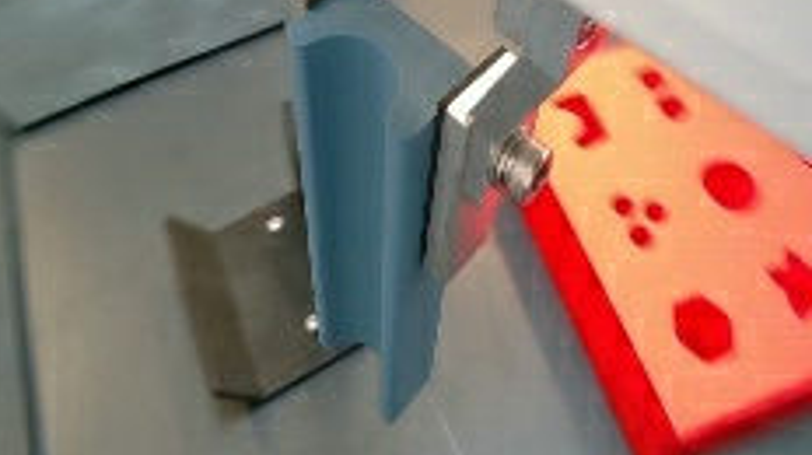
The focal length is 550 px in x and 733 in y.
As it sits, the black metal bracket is 35 millimetres tall.
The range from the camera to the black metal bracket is 402 millimetres.
